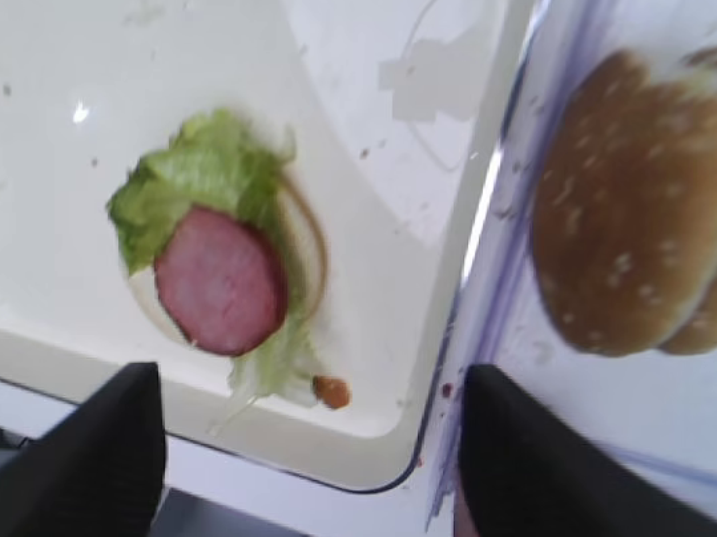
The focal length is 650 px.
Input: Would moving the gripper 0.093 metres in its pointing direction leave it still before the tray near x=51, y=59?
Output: Yes.
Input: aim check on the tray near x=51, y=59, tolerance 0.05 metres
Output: No.
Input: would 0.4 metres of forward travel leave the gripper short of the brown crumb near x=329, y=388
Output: No.
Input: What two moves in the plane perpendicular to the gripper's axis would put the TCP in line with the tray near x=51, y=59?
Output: Left by 0.109 metres, up by 0.042 metres.
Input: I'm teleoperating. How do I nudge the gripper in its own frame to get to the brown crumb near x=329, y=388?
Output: Right by 0.008 metres, down by 0.100 metres, forward by 0.151 metres.
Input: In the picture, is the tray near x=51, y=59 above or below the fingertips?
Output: Above.
